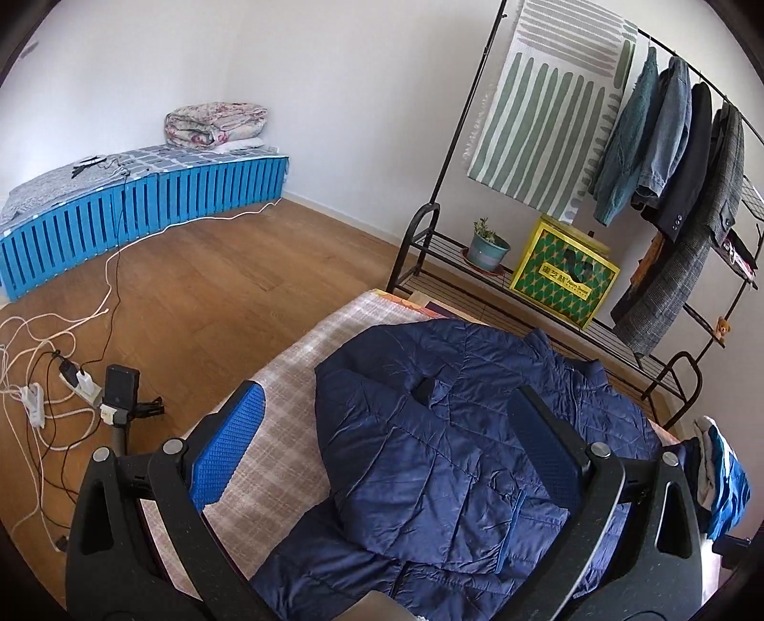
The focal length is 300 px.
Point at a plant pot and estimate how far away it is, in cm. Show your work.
Location: (486, 255)
Edges: (471, 241), (502, 260)
Span in the image = sqrt((502 - 471)**2 + (260 - 241)**2) = 36 px
True span ~ 13.4 cm
Depth = focal length * true span / span in the image = 300 * 13.4 / 36 = 111.7 cm
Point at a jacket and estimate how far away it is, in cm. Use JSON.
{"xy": [616, 177], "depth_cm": 55.4}
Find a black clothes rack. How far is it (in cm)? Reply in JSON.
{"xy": [439, 290], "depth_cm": 133.6}
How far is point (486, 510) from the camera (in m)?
0.260
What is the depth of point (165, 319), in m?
0.763
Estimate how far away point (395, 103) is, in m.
1.299
